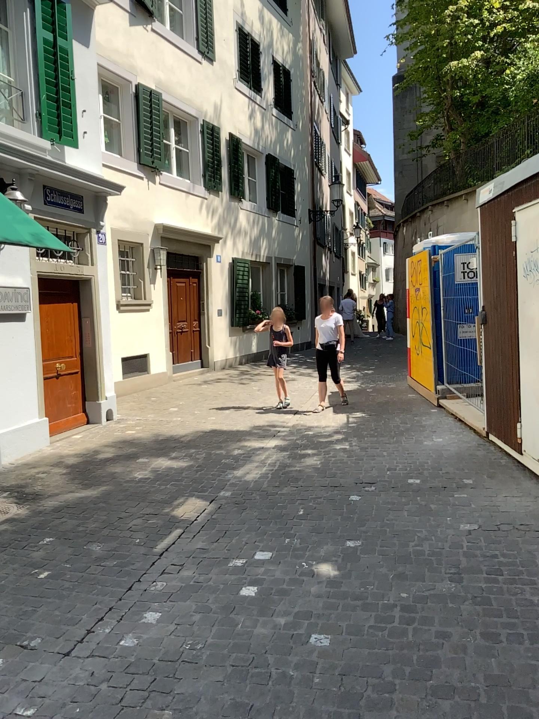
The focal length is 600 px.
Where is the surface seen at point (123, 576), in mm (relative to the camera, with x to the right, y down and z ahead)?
(-858, 1273, 3496)

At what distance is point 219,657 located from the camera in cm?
265

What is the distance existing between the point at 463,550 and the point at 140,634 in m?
1.91

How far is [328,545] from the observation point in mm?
3768

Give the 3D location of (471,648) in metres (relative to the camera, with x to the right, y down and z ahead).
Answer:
(0.87, 1.26, 2.59)

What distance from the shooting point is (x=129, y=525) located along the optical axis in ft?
14.0

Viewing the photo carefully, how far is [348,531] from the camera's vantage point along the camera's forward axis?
3969 mm

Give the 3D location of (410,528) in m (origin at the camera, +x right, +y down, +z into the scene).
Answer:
(0.92, 1.12, 3.94)

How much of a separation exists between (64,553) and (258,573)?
1302 mm

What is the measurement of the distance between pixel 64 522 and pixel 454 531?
8.93 feet

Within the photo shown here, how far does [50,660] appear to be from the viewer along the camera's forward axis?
107 inches

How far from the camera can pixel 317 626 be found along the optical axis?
285 centimetres

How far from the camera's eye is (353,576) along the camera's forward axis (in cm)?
333

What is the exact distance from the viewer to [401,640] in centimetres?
269

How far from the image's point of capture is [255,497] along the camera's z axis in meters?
4.77
